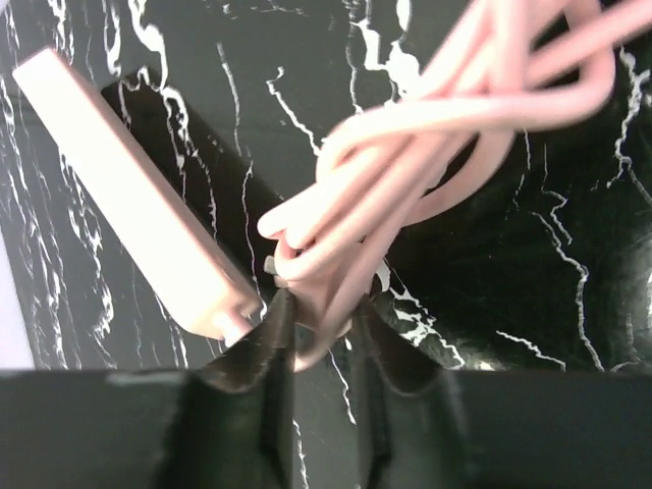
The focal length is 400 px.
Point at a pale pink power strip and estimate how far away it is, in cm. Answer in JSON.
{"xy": [200, 287], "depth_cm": 16.4}
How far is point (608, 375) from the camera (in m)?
0.03
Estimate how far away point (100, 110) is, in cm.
20.5
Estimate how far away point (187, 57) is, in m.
0.21
